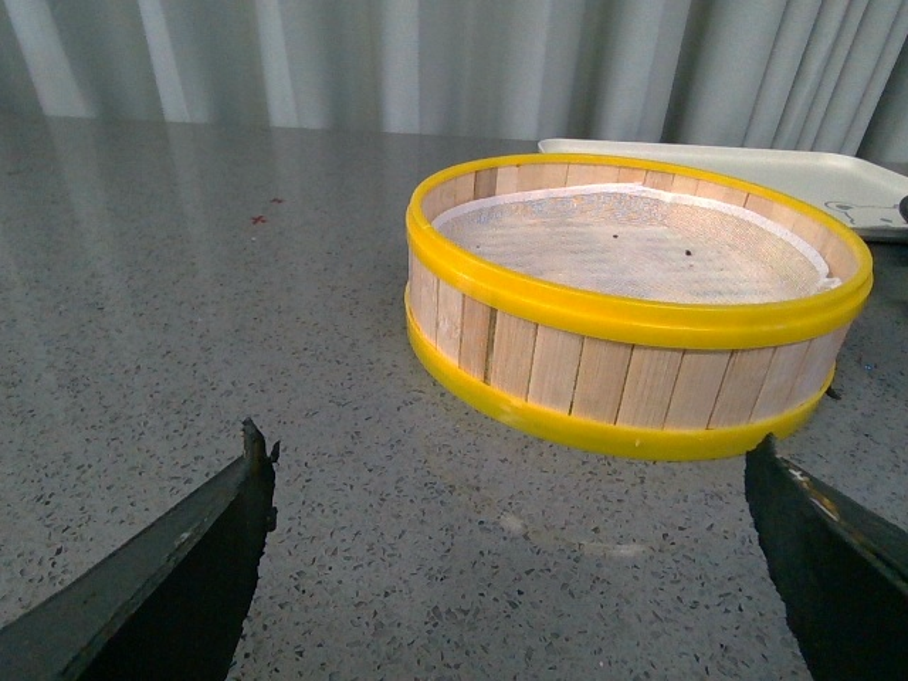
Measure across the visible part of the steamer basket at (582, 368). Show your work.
True size ≈ 17.9 cm
Edge pixels: (409, 278), (844, 336)
Size in the image = √((844 - 409)² + (336 - 278)²) = 439 px
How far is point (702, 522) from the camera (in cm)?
19.7
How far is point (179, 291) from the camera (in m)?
0.327
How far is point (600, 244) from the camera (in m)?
0.339
